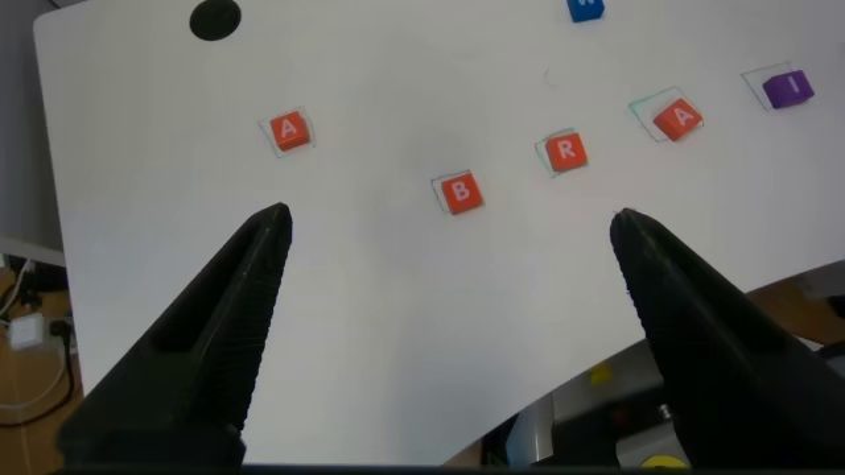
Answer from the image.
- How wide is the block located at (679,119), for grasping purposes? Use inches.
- About 1.4in
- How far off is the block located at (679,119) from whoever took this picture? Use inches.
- About 16.0in
